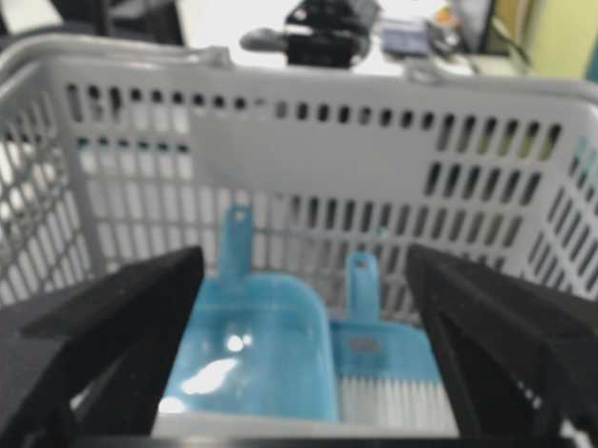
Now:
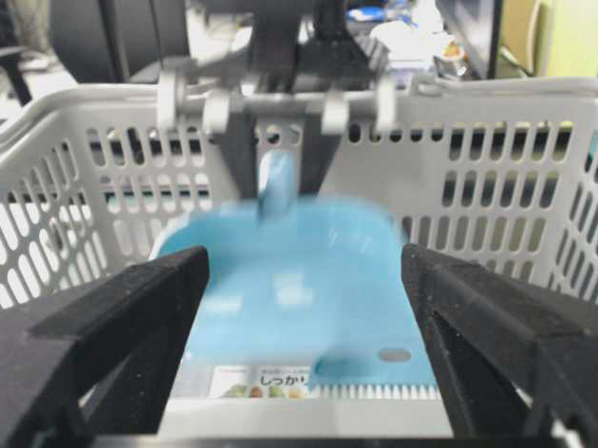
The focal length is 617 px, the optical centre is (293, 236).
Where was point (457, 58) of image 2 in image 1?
[449, 25]
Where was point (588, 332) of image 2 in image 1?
on the gripper
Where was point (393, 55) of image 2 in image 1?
[384, 14]
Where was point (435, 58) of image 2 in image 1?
[427, 23]
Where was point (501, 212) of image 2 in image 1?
[481, 207]
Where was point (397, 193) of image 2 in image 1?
[380, 178]
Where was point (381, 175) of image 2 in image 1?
[366, 159]
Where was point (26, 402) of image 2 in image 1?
on the gripper
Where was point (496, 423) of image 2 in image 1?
on the gripper
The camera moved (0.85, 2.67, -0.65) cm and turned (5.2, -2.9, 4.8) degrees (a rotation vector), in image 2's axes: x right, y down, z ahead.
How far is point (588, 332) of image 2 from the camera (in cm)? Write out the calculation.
Same point in image 1: it moves with the camera, so can't triangulate
Depth by eye ~ 8.7 cm
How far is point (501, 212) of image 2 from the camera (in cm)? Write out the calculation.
Same point in image 1: (481, 207)
Lens distortion: small
Corrected for the turn = (481, 207) rotated by (-5.2, 2.9, -4.8) degrees = (515, 246)
Parallax in y = 246 - 212 = 34 px
Pixels from centre = 246 - 236 = 10 px
Depth = (focal length * move down - pixels from centre * move ahead) / parallax = (617 * 2.67 - 10 * (-0.65)) / 34 = (1647.39 - (-6.5)) / 34 = 1653.89 / 34 = 48.6 cm
